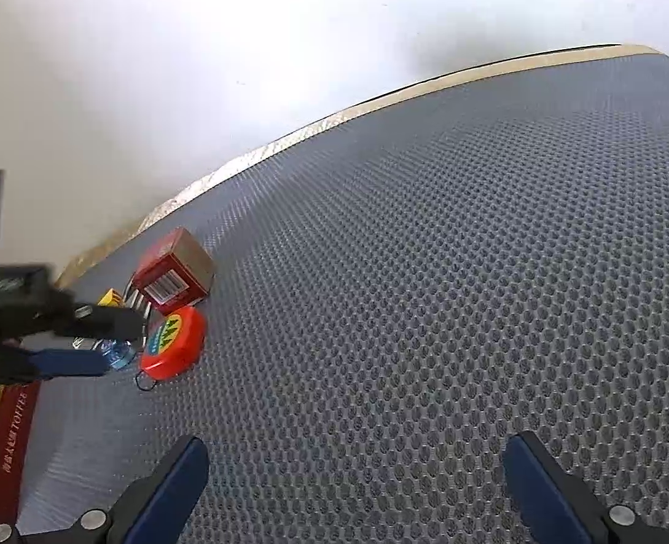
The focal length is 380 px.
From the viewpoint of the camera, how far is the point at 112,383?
12.00 inches

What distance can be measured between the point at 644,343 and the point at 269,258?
26.7cm

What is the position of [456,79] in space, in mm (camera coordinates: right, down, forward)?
(149, -254, 425)

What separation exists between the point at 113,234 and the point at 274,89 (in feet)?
1.488

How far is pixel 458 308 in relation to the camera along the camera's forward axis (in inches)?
7.41

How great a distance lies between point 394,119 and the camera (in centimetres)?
40.9

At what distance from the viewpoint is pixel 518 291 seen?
6.99 inches

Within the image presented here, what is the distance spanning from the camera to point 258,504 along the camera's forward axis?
0.158 metres

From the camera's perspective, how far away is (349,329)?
215 mm

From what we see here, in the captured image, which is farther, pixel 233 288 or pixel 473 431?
pixel 233 288

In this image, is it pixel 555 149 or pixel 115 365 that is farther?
pixel 115 365

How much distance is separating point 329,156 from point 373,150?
59 millimetres

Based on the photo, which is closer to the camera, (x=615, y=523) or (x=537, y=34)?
(x=615, y=523)

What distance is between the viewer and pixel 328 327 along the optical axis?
0.222m

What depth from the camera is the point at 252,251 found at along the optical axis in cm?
33.2

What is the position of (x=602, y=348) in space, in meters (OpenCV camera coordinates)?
(0.119, 0.030, 0.135)

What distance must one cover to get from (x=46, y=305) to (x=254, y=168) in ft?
1.174

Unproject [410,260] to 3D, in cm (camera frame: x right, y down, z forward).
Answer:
(4.6, -0.8, 23.0)

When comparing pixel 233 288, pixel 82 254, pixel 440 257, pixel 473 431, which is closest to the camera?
pixel 473 431

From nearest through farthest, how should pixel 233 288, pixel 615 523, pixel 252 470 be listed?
pixel 615 523 < pixel 252 470 < pixel 233 288

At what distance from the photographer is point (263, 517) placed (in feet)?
0.499

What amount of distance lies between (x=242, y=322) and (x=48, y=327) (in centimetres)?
14.2

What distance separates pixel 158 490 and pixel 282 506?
0.100 metres
